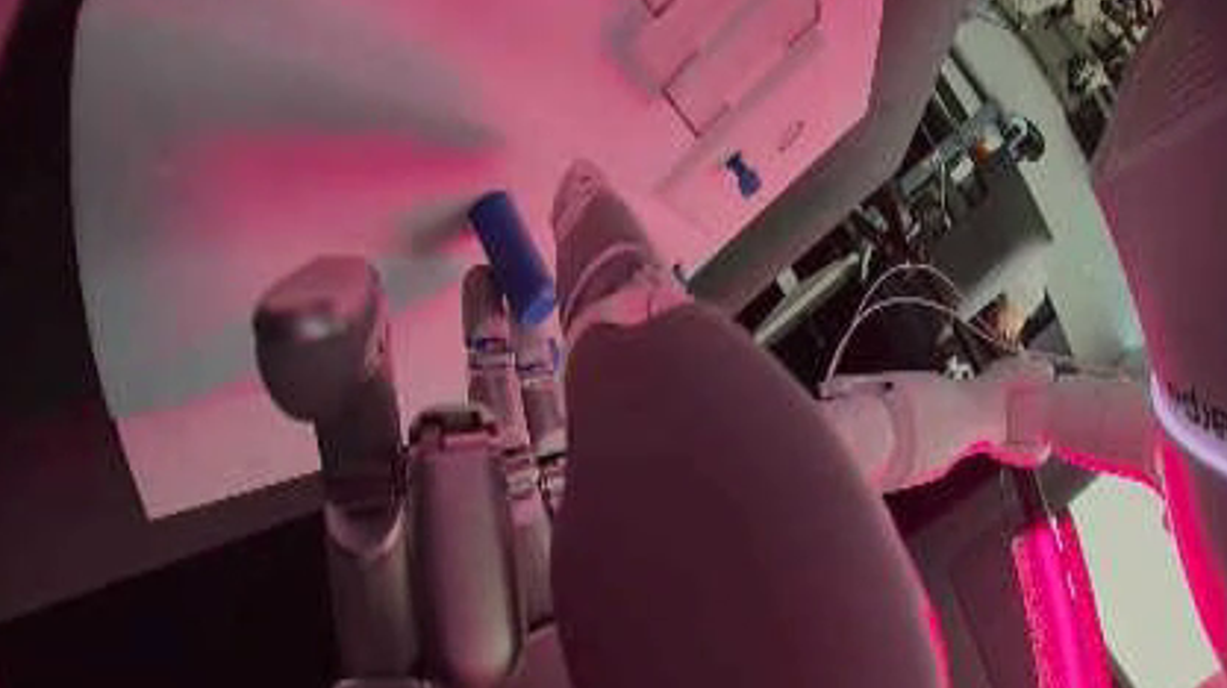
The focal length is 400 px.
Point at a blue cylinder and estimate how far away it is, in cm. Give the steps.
Position in the image: (522, 277)
Edge pixels: (482, 196), (544, 319)
Size in the image = sqrt((544 - 482)^2 + (319 - 196)^2) = 138 px
Actual size ≈ 4.2 cm
Depth = focal length * actual size / size in the image = 400 * 4.2 / 138 = 12.2 cm
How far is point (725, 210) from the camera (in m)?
0.274
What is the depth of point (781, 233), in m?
0.448
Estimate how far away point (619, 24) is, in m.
0.109
